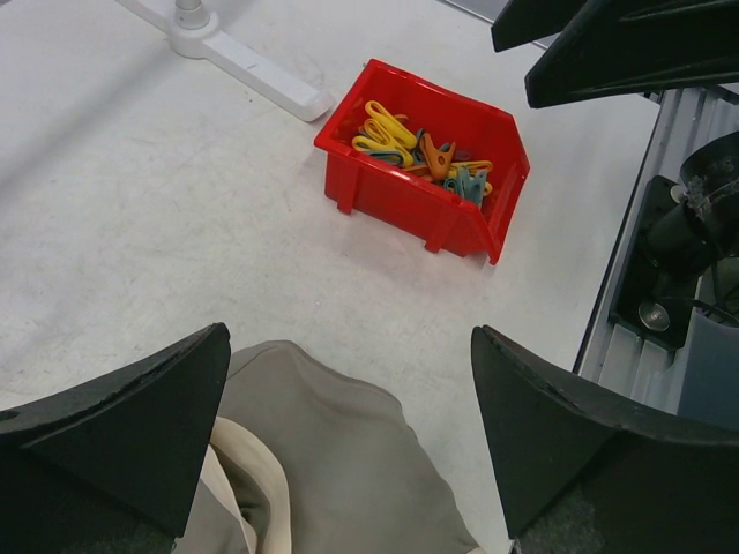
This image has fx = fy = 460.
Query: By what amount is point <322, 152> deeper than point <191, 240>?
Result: About 6.2 cm.
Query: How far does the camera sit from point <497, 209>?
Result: About 40.2 cm.
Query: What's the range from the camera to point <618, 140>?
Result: About 52.2 cm.
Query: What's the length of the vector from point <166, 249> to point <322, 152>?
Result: About 17.7 cm.
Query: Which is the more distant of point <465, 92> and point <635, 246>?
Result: Point <465, 92>.
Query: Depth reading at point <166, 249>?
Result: About 38.9 cm.
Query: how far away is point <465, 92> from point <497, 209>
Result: About 19.8 cm.
